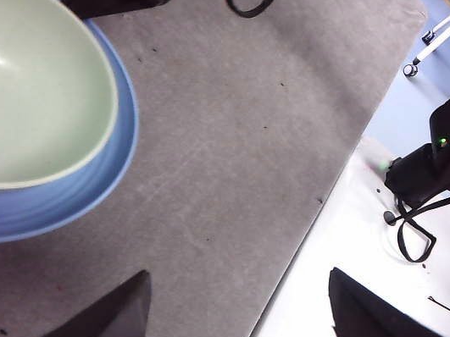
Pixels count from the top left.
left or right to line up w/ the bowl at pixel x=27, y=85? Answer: left
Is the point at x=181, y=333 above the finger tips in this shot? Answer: no
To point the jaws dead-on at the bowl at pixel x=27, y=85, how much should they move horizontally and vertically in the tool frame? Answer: left: 0.154 m; up: 0.042 m
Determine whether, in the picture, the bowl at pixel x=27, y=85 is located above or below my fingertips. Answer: above
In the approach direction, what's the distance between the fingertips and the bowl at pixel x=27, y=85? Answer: about 0.180 m
